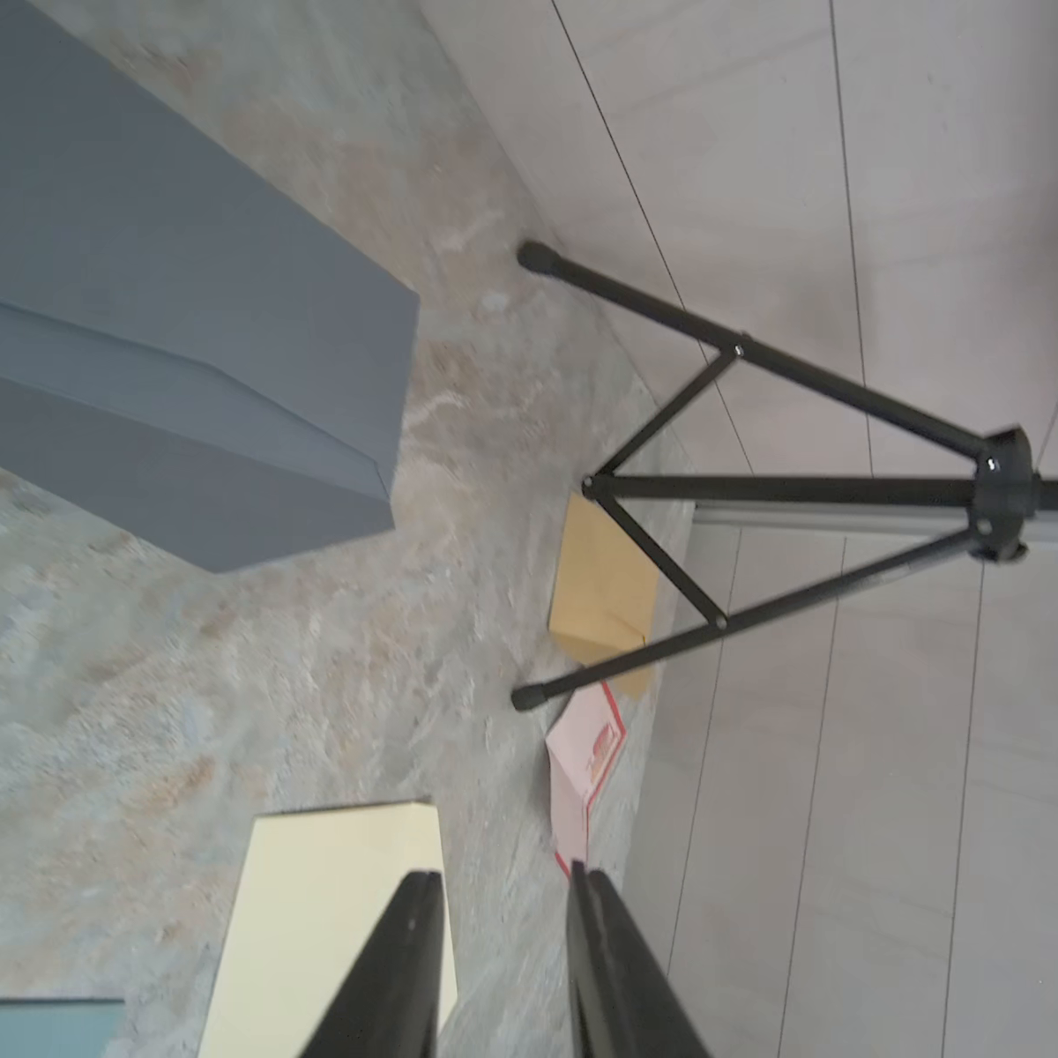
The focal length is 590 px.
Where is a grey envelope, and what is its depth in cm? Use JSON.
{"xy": [99, 301], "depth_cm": 20.8}
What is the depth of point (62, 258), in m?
0.198
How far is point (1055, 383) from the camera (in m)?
0.448
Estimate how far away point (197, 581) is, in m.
0.246
